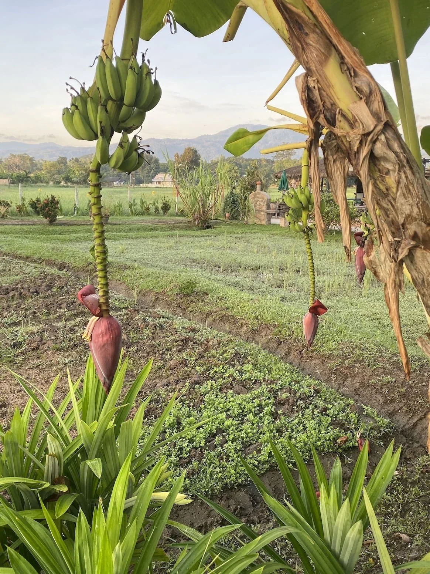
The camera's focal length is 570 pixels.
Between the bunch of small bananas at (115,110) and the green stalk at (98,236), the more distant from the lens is the bunch of small bananas.
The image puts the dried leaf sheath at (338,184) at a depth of one hundred ninety-four centimetres.
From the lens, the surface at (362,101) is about one hundred seventy-two centimetres away.
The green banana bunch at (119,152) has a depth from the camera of one hundred seventy-seven centimetres.
